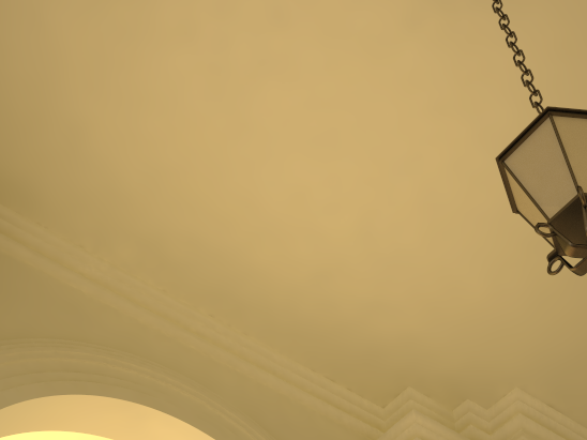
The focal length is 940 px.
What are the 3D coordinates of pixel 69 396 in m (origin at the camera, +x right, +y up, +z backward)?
(-1.27, -0.99, -5.18)

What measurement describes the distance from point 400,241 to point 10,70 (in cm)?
256

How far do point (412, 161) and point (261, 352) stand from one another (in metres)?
1.75

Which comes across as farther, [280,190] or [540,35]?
[280,190]

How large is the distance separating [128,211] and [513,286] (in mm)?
2586

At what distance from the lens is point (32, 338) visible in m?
5.34

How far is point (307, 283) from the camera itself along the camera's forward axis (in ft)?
20.7

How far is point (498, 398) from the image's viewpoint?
274 inches

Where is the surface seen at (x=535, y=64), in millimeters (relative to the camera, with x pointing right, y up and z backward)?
(1329, 834, -5463)

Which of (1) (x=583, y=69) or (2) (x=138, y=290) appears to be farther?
(2) (x=138, y=290)

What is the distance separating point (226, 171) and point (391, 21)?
1.29 m

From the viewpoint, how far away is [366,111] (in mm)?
5600

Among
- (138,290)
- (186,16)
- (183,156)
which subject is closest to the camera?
(186,16)

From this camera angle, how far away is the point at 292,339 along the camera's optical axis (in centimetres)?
658

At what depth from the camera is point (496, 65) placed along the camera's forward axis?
5462 millimetres

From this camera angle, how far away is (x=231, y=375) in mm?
6348

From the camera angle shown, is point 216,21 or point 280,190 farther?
point 280,190

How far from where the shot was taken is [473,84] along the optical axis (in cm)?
552

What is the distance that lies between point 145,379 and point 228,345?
0.89m

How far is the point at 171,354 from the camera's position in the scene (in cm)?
611

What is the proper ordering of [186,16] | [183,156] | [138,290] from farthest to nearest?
[138,290] > [183,156] > [186,16]

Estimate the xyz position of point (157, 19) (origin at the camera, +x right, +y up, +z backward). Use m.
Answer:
(-0.73, 1.05, -5.27)

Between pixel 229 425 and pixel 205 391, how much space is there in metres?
0.27
